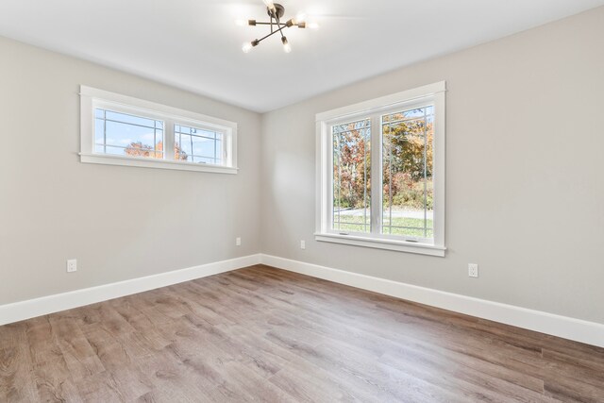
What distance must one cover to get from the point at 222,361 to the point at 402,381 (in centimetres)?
116

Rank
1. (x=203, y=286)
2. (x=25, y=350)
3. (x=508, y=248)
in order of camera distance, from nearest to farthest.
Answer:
(x=25, y=350) → (x=508, y=248) → (x=203, y=286)

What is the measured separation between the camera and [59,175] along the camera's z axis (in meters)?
2.64

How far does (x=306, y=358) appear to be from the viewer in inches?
73.3

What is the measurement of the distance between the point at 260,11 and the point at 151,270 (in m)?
2.98

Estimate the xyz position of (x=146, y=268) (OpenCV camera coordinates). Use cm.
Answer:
(-185, 80, 323)

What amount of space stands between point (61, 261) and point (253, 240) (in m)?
2.37

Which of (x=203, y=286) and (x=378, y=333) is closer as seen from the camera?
(x=378, y=333)

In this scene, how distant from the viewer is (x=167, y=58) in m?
2.73

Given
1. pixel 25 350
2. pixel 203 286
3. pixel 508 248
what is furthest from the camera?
pixel 203 286

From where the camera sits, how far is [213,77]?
317cm

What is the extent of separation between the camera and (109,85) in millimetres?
2934

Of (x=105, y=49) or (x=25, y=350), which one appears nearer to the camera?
(x=25, y=350)

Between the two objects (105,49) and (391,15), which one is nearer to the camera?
(391,15)

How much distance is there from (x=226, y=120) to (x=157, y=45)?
158 cm

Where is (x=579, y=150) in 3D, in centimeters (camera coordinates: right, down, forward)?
(211, -39, 206)

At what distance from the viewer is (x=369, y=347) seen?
1991 mm

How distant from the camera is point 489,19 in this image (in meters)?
2.13

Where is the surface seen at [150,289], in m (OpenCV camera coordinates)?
(-1.80, 1.04, 3.22)

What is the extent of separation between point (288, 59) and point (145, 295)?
2.99m

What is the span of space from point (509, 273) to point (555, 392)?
1.00 metres

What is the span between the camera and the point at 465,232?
2576 mm

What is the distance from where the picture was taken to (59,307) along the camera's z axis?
8.58 feet
